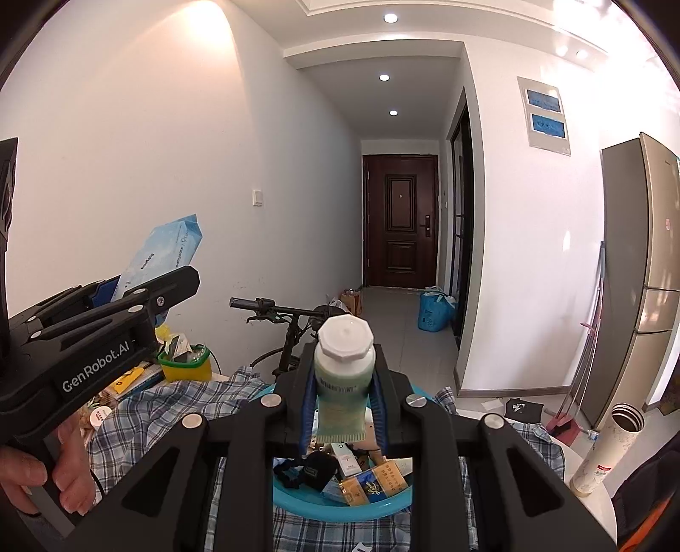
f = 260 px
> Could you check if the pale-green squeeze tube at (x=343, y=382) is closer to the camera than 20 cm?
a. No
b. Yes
b
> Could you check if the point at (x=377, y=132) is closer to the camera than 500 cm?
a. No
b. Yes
b
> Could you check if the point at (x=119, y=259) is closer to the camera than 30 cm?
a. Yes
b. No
b
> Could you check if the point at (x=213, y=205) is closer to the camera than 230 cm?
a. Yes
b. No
a
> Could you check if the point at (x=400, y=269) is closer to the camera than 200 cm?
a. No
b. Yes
a
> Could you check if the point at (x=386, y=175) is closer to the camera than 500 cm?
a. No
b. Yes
b
